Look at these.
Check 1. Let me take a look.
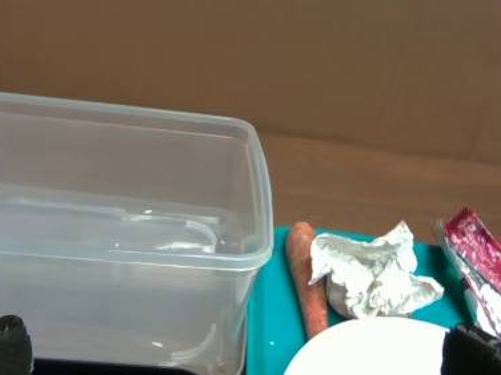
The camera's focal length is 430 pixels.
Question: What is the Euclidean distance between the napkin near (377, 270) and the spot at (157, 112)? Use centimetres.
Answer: 21.2 cm

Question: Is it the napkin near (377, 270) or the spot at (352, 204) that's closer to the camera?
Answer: the napkin near (377, 270)

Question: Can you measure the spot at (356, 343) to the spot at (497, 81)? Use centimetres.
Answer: 46.3 cm

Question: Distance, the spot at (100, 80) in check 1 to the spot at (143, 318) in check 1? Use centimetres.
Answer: 40.7 cm

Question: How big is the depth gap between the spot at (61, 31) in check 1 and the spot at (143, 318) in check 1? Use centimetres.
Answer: 27.2 cm

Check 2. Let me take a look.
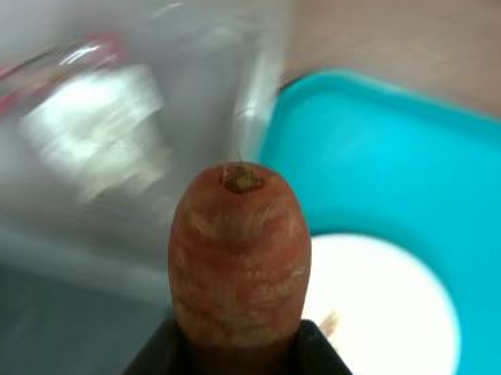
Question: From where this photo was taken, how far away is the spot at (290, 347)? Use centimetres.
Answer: 8.6 cm

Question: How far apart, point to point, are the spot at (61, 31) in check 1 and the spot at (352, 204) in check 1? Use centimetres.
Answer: 42.9 cm

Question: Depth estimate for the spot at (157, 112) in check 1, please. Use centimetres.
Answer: 35.5 cm

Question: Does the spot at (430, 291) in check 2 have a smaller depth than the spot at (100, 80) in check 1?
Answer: yes

